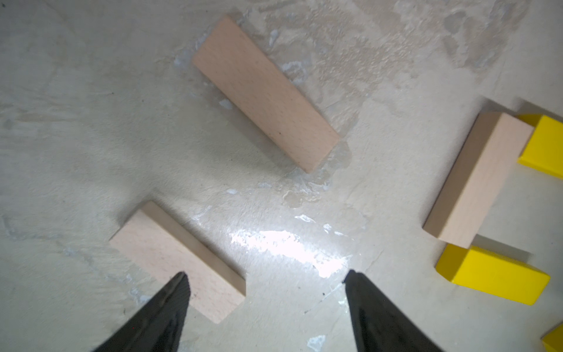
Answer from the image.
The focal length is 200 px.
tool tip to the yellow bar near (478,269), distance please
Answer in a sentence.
I estimate 171 millimeters.
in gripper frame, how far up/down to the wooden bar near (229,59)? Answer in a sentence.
The up/down offset of the wooden bar near (229,59) from the tool axis, in the gripper frame, is 90 millimeters up.
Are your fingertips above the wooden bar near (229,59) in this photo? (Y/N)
N.
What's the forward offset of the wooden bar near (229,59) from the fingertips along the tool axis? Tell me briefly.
Around 56 millimeters to go.
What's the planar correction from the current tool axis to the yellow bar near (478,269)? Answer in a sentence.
You'd move 160 millimeters to the right and 46 millimeters down.
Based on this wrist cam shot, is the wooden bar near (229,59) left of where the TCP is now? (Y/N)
Y
